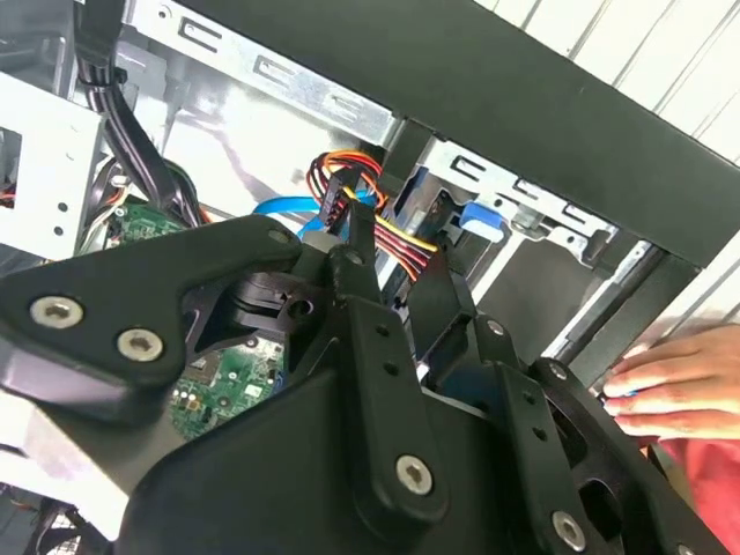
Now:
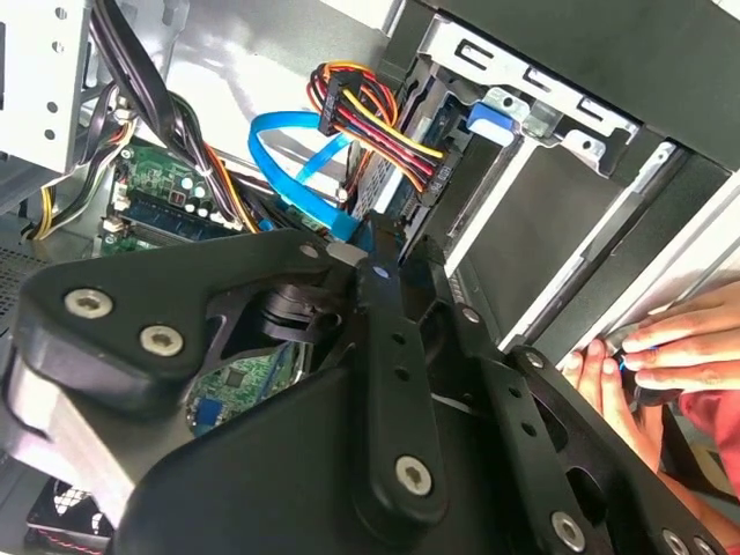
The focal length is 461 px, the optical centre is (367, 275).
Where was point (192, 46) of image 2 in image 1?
[189, 111]
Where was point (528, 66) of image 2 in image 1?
[518, 178]
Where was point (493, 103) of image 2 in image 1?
[484, 203]
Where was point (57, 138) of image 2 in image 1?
[65, 233]
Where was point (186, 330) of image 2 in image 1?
on the gripper
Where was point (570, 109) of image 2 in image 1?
[556, 213]
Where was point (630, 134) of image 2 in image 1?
[610, 234]
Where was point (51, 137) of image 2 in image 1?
[60, 232]
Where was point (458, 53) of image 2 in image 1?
[453, 167]
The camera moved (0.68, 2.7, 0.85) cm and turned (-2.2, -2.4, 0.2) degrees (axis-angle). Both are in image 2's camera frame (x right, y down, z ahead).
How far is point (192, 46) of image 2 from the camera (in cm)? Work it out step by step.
Same point in image 1: (189, 111)
Lens distortion: small
Without the rotation = (189, 111) rotated by (2.2, 2.4, -0.2) degrees = (208, 94)
Shift in y = 94 - 46 = 48 px
Pixels from centre = 94 - 275 = -181 px
Depth = (focal length × move down - pixels from centre × move ahead) / shift = (461 × 2.7 - (-181) × 0.85) / 48 = (1244.7 - (-153.85)) / 48 = 1398.55 / 48 = 29.1 cm
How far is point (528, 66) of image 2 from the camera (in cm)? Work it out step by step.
Same point in image 1: (518, 178)
Lens distortion: small
Without the rotation = (518, 178) rotated by (2.2, 2.4, -0.2) degrees = (541, 157)
Shift in y = 157 - 66 = 91 px
Pixels from centre = 157 - 275 = -118 px
Depth = (focal length × move down - pixels from centre × move ahead) / shift = (461 × 2.7 - (-118) × 0.85) / 91 = (1244.7 - (-100.3)) / 91 = 1345 / 91 = 14.8 cm
